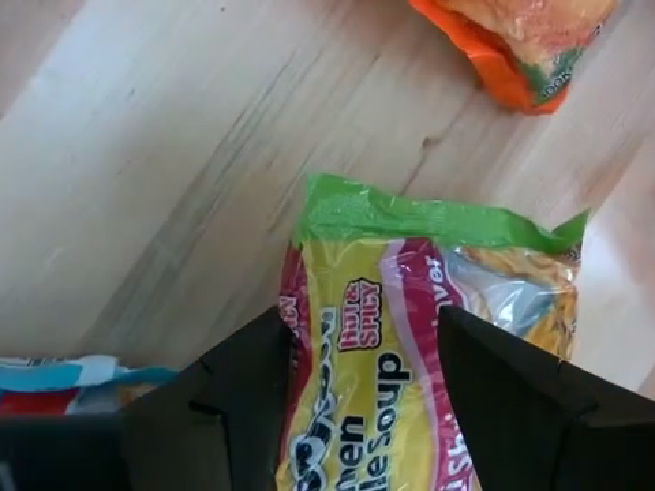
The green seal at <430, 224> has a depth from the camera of 125 mm.
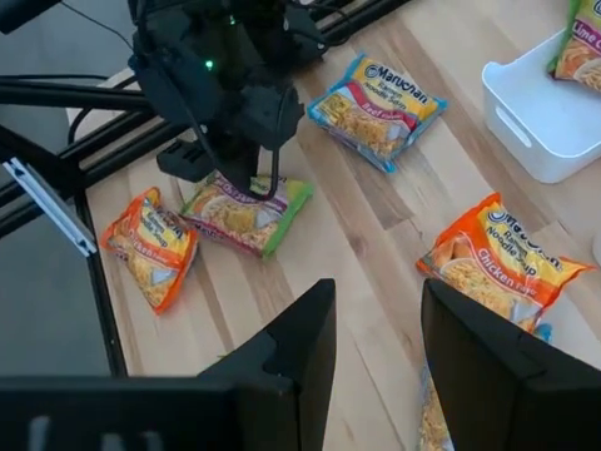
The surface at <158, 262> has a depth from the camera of 516 mm.
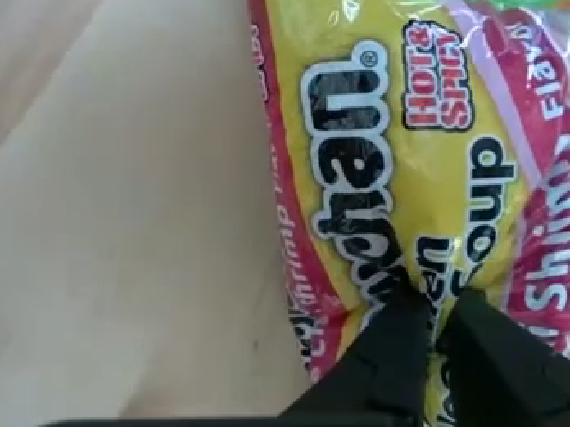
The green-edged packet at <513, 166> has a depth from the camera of 92 mm.
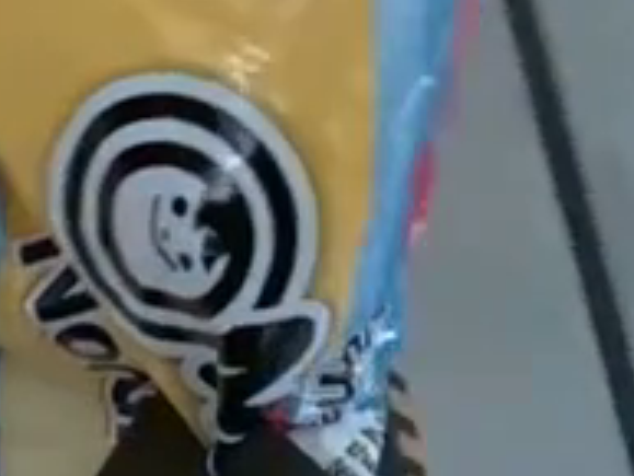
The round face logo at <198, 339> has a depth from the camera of 93 mm.
